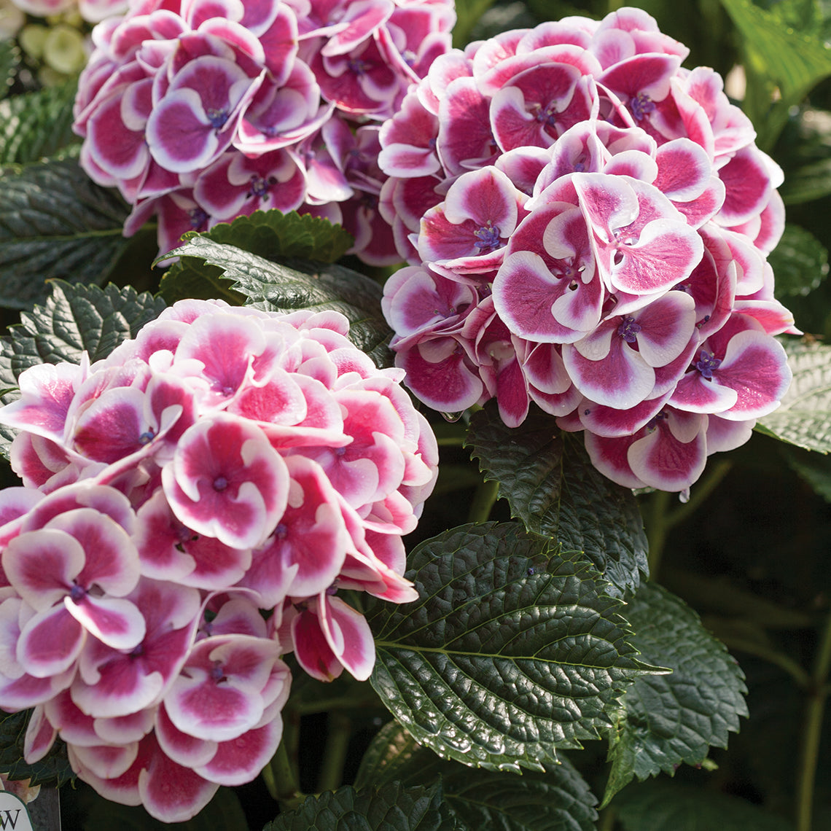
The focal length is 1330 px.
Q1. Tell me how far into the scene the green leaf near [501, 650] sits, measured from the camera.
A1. 18.2 inches

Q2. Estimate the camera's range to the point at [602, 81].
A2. 20.1 inches

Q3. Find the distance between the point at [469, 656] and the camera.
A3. 18.4 inches

